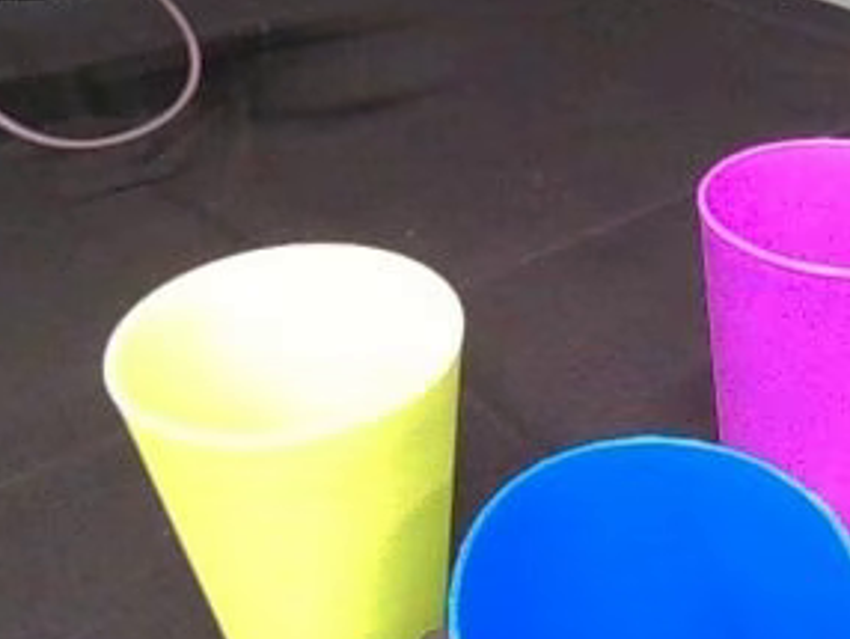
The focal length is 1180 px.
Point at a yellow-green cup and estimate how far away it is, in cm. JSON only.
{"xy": [280, 384], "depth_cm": 24.1}
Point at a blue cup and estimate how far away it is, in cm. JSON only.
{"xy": [664, 610], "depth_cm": 18.6}
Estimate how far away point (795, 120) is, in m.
0.487
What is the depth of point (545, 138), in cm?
47.4
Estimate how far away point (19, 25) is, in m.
0.587
